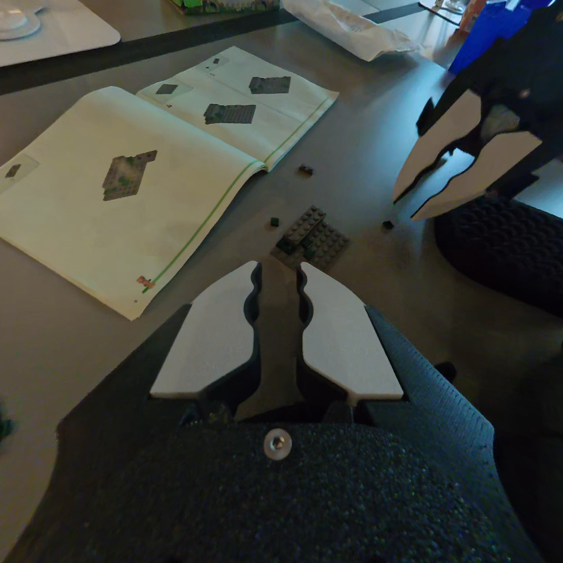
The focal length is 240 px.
Is the grey Lego baseplate at x=327, y=243 at less than 400 mm from the camera? Return a boolean. True
Distance of the spot at pixel x=460, y=178 from the lens, in millimetres? Roughly is fine. Approximately 198 mm.
I want to know how far the grey brick at x=307, y=224 is from the camera. I need it in millimetres. Roughly is fine. Approximately 216 mm.
what depth is the spot at pixel x=54, y=352 at
I need it in millimetres. Roughly is fine. Approximately 152 mm.
Depth reading at the open instruction booklet at x=137, y=182, in millimetres? Roughly is fine. Approximately 206 mm.
I'd like the distance from the camera to the spot at pixel x=255, y=209. I need it in millimetres. Roughly is fine. Approximately 229 mm.
